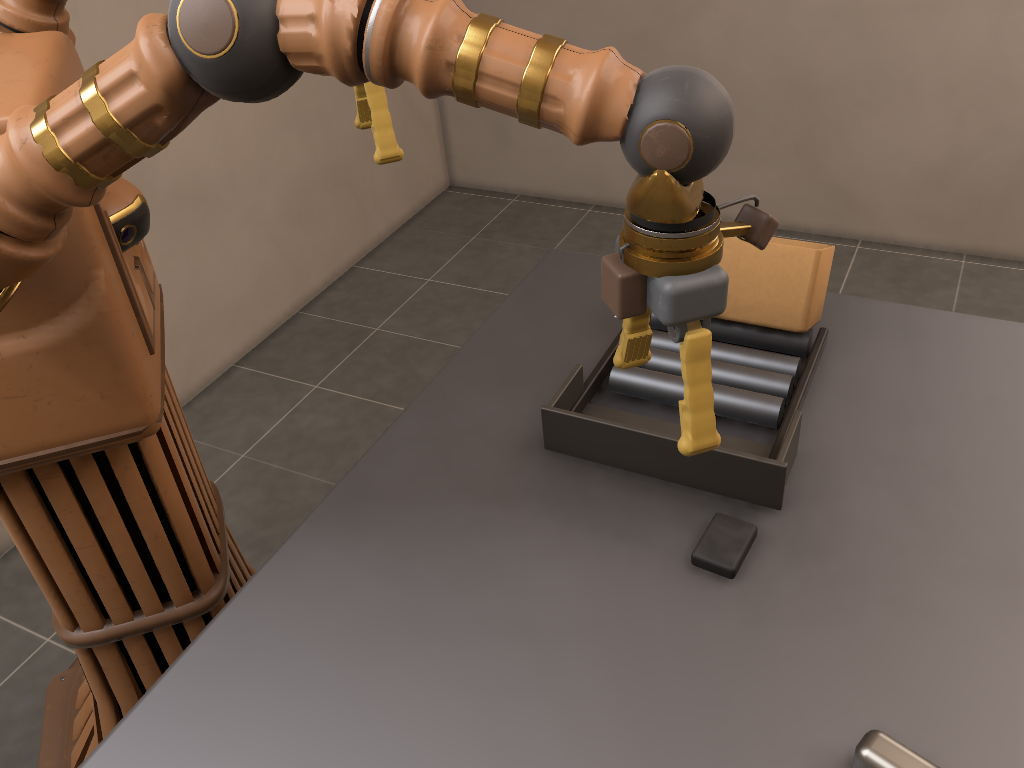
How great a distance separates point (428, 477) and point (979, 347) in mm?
622

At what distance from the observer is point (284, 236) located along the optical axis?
2626 mm

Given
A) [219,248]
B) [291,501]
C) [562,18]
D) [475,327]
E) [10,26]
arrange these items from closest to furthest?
[10,26] → [291,501] → [219,248] → [475,327] → [562,18]

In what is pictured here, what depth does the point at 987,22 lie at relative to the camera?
2.307m

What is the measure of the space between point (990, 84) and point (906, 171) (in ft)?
1.033

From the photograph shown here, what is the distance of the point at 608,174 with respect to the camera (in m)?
3.067

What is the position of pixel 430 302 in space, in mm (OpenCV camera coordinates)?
(-249, -249, 2721)

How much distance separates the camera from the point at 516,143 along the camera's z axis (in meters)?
3.164

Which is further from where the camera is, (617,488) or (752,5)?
(752,5)

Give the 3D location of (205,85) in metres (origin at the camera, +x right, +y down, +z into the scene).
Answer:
(-0.204, -0.199, 0.592)

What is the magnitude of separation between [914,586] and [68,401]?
2.630ft

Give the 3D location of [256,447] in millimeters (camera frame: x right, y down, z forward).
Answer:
(-641, 159, 2231)

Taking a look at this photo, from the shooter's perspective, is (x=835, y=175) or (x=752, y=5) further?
(x=835, y=175)

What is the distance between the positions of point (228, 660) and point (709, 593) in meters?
0.403

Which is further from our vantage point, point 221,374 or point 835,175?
point 835,175

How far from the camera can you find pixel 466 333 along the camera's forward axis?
2.564 metres

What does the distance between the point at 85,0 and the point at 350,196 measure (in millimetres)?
1063

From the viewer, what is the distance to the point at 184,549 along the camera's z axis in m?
1.098

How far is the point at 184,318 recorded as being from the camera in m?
2.343

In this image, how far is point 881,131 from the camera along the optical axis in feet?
8.463

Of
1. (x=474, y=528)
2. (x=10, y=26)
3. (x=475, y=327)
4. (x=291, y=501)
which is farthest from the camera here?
(x=475, y=327)

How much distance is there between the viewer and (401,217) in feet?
10.356

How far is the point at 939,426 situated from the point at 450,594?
20.18 inches
